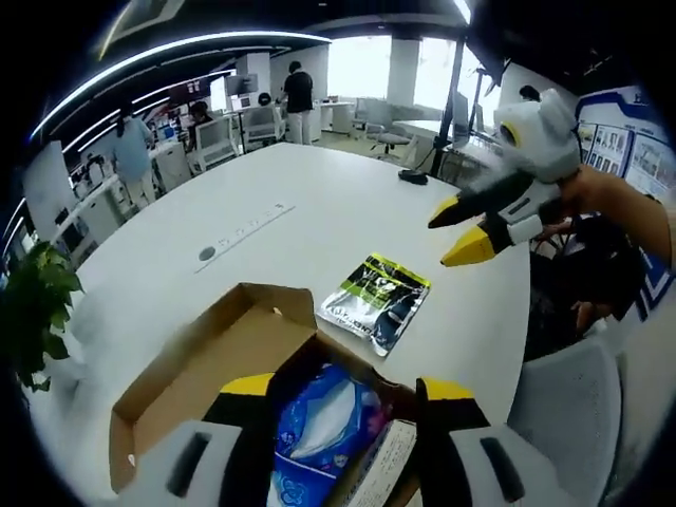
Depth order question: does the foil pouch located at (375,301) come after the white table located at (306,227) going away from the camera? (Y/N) N
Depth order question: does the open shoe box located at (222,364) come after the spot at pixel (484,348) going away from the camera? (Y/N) N
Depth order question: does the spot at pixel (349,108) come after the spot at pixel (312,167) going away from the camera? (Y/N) Y
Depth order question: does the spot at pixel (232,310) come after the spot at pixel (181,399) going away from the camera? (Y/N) Y
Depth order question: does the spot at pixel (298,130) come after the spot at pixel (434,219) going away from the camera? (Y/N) Y
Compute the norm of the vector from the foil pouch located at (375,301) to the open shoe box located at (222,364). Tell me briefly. Close to 0.228 m.
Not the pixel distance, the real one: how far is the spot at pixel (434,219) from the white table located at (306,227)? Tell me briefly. 0.293 m
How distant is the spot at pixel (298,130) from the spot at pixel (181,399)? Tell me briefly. Somewhere around 3.489 m.
